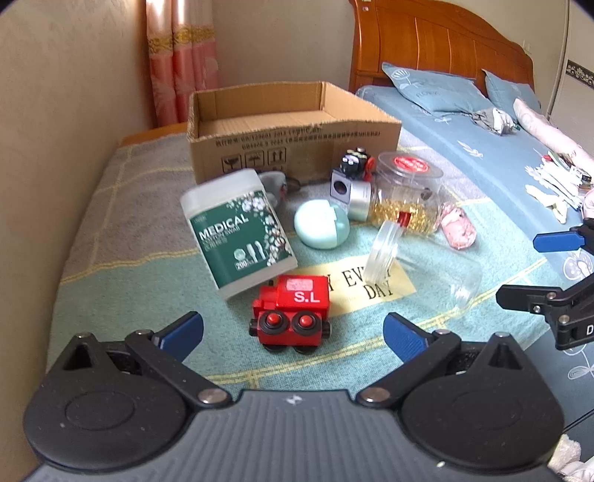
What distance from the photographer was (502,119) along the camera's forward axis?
87.9cm

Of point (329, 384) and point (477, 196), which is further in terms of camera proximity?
point (477, 196)

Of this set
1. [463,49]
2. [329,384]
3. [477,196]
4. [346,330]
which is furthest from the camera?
[463,49]

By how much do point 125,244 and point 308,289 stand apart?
0.636 feet

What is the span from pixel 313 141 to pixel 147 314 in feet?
0.766

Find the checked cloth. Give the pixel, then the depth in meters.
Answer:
[122, 237], 0.251 meters

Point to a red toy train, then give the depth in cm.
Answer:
[291,313], 17.6 cm

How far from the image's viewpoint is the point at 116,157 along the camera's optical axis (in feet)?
1.252

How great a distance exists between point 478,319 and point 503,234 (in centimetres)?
15.7

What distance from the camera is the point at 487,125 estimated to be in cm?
91.1

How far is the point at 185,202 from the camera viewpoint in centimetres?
18.8

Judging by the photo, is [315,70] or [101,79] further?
[315,70]

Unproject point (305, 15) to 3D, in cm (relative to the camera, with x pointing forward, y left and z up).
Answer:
(102.7, -5.9, 118.4)

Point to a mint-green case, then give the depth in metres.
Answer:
(321,223), 0.244 metres

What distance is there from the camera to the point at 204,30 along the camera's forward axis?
0.763m

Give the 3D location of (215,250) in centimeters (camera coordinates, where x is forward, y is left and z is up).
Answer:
(18.3, 5.3, -0.1)

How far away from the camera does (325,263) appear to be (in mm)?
240

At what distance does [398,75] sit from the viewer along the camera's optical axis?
109.2cm

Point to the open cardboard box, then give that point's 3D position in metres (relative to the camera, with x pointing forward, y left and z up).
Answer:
(293, 130), at (0.264, 0.000, 0.121)

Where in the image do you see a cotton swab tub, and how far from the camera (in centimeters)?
[237, 228], 18.8 centimeters

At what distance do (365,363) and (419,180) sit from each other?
0.203m

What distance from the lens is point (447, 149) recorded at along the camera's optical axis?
0.750 meters
